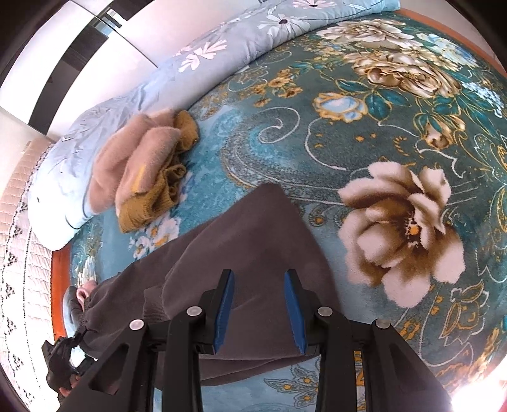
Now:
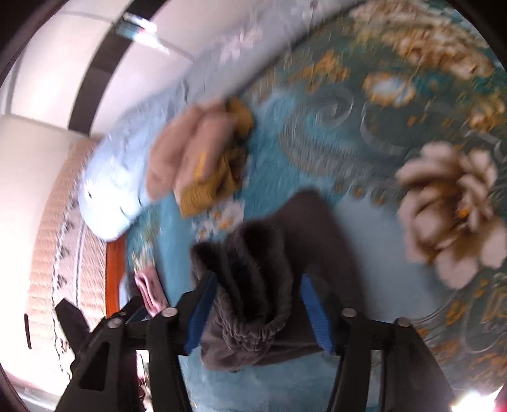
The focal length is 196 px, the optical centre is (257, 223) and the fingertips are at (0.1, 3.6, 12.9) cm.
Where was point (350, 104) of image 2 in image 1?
[296, 122]
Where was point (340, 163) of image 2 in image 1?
[279, 180]
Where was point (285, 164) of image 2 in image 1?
[223, 179]
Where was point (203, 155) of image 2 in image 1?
[143, 167]
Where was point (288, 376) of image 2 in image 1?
[233, 401]
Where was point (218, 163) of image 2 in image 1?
[156, 177]
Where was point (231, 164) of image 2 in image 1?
[170, 178]
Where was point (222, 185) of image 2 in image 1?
[159, 201]
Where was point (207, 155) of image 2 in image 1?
[146, 168]
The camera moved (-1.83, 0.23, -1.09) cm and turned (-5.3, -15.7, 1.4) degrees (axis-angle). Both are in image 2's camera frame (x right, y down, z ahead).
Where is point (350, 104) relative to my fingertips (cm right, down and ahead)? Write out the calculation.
In image 1: (296, 122)
Lens distortion: too large to triangulate
Estimated depth ≈ 22.4 cm
Right of the camera ≈ 13.6 cm
Down from the camera ≈ -17.4 cm
Offset = (right, down, depth) − fingertips = (13.6, -17.4, 22.4) − (0.1, 3.6, 12.9) = (13.5, -21.0, 9.5) cm
Would the fingertips close on that exact spot? no
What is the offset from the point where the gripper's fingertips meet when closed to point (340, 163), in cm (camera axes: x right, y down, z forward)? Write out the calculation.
In image 1: (279, 180)
Lens distortion: too large to triangulate
Estimated depth ≈ 22.5 cm
Right of the camera ≈ 10.6 cm
Down from the camera ≈ -7.6 cm
Offset = (right, down, depth) − fingertips = (10.6, -7.6, 22.5) − (0.1, 3.6, 12.9) = (10.5, -11.2, 9.6) cm
Would the fingertips close on that exact spot? no
